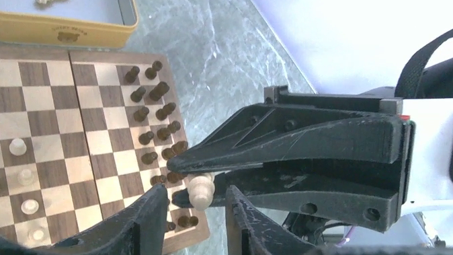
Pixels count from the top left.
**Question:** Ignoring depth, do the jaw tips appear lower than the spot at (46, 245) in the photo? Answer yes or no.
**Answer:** no

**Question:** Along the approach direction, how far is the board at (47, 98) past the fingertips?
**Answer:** 18.8 cm

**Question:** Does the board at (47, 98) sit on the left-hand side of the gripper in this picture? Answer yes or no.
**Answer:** yes

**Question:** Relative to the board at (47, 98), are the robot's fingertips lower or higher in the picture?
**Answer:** lower

